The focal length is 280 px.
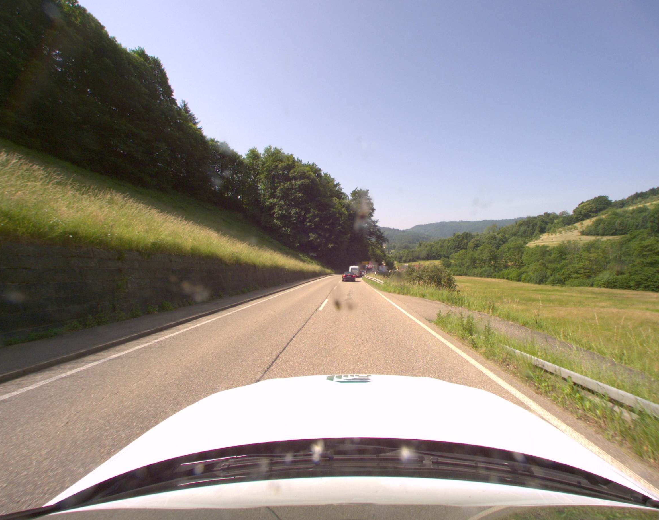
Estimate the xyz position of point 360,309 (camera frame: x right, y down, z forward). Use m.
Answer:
(1.24, 1.88, 10.57)

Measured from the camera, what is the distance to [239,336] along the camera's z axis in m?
6.45

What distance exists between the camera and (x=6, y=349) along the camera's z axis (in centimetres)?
520

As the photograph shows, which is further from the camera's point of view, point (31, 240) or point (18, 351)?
point (31, 240)

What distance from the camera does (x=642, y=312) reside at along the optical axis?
39720 mm

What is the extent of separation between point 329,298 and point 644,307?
62.9 meters

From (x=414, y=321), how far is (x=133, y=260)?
29.1 ft

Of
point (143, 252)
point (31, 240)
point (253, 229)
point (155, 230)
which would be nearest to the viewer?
point (31, 240)

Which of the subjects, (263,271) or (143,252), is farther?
(263,271)

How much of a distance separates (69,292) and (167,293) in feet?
11.5

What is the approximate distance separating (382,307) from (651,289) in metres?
109

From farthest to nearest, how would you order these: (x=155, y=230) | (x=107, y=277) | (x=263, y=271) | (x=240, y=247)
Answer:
(x=263, y=271)
(x=240, y=247)
(x=155, y=230)
(x=107, y=277)

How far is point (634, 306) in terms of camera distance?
4569cm

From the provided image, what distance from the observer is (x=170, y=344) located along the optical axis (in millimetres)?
5889

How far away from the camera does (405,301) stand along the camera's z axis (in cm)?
1316

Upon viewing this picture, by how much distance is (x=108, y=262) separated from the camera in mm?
8048

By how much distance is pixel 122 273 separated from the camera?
8.55 meters

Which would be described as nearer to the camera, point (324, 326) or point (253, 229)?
point (324, 326)

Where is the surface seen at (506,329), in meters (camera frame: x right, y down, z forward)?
(5.67, 2.20, 8.43)

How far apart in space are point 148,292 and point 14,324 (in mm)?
3605

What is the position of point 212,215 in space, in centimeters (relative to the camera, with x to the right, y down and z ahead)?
(-2479, -951, 6152)

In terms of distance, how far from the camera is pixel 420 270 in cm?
2778

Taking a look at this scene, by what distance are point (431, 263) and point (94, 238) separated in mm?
26714
